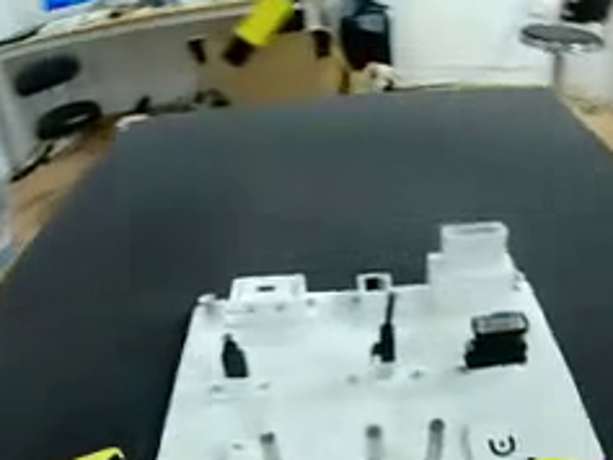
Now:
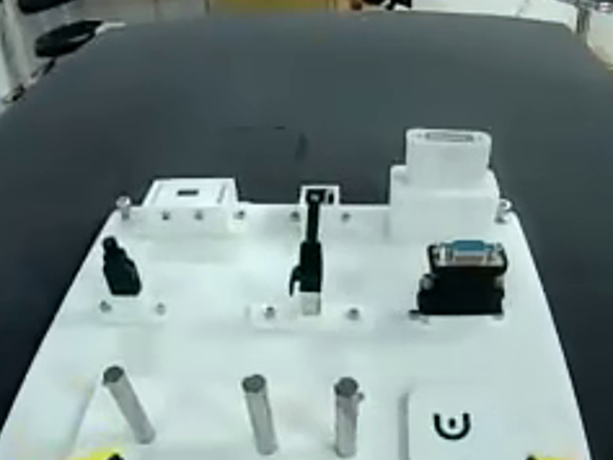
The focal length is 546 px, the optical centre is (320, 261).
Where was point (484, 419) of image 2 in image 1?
[524, 439]
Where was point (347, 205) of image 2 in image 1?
[396, 287]
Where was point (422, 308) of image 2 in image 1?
[469, 364]
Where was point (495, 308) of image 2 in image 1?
[521, 358]
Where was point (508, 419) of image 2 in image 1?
[541, 437]
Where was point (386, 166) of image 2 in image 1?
[421, 252]
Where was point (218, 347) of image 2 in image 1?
[317, 409]
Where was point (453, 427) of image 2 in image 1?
[503, 447]
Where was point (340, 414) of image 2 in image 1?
[431, 446]
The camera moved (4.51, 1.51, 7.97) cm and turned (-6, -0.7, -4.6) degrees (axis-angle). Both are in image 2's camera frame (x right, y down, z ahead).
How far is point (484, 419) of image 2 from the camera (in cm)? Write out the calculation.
Match in image 1: (524, 439)
Lens distortion: too large to triangulate
Estimated depth ≈ 21.1 cm
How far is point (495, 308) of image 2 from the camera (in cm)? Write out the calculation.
Match in image 1: (521, 358)
Lens distortion: too large to triangulate
Estimated depth ≈ 23.8 cm
